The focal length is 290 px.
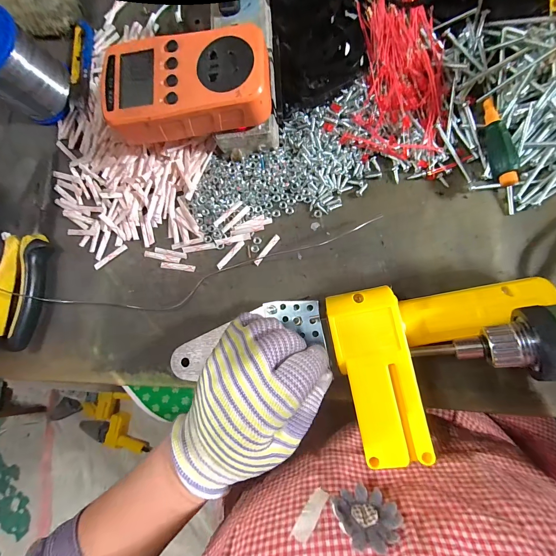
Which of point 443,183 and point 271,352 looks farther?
point 443,183

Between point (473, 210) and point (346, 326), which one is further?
point (473, 210)

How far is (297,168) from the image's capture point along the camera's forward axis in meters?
0.253

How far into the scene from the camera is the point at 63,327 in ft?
0.894

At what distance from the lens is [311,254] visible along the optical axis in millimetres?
255

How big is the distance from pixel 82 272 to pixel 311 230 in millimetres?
221

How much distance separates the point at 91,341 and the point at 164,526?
162mm

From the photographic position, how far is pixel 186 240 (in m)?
0.265

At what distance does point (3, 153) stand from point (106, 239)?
152 millimetres

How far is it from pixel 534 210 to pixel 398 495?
0.774ft

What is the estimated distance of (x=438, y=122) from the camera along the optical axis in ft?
0.783

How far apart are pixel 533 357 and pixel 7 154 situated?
47.1 cm

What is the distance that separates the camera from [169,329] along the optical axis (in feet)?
0.863

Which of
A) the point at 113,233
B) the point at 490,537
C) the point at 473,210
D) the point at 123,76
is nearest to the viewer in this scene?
the point at 490,537

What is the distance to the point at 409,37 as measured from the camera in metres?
0.223

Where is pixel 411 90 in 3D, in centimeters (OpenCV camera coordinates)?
(10.6, -14.9, 22.9)

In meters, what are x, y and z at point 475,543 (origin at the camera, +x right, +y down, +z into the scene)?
(0.098, 0.131, 0.142)

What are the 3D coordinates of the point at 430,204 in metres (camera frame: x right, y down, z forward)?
(0.130, -0.062, 0.245)

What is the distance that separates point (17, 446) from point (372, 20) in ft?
5.139

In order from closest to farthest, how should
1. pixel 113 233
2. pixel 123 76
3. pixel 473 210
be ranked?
pixel 123 76 → pixel 473 210 → pixel 113 233

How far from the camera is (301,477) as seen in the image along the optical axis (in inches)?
7.74

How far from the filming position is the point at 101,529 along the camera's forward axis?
7.80 inches

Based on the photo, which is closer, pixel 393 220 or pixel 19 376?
pixel 393 220
